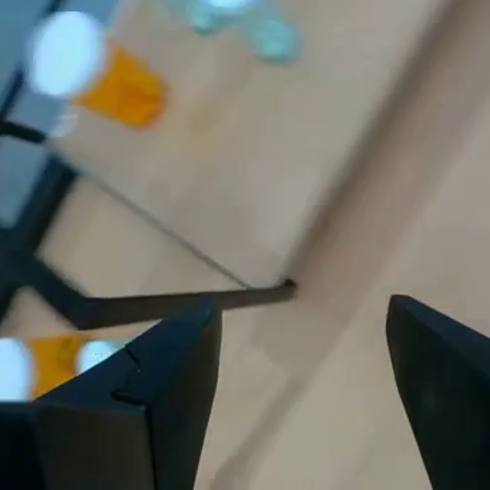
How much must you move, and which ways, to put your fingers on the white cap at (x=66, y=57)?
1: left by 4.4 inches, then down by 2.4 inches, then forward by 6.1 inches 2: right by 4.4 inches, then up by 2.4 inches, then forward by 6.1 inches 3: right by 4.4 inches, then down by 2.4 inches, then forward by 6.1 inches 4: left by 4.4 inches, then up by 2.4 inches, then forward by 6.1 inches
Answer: 4
